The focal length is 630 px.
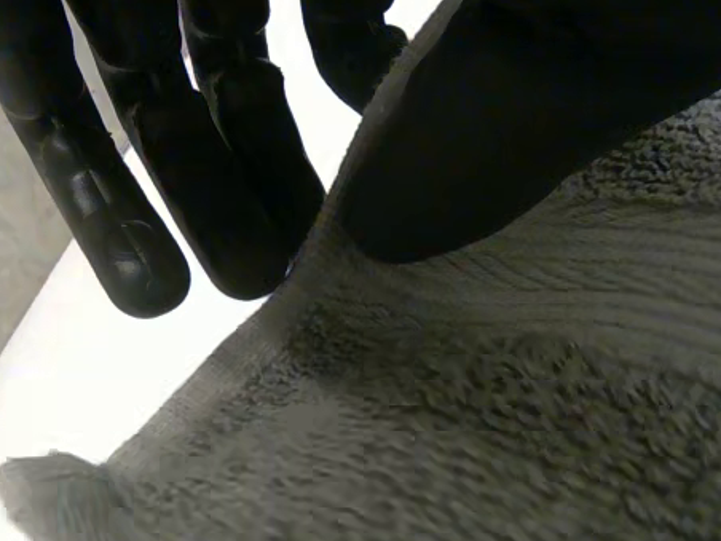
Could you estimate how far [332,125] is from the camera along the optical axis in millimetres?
346

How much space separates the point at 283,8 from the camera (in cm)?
49.0

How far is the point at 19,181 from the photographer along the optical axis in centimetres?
55.6

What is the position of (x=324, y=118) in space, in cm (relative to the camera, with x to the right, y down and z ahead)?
(-2.1, -8.5, 35.6)

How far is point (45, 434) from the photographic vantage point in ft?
1.357

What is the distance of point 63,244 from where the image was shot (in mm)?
591

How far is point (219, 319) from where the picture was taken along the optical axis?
324 mm

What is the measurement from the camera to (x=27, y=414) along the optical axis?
1.498ft

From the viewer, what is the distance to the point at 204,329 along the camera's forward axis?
0.330m

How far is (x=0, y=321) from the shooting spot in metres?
0.576
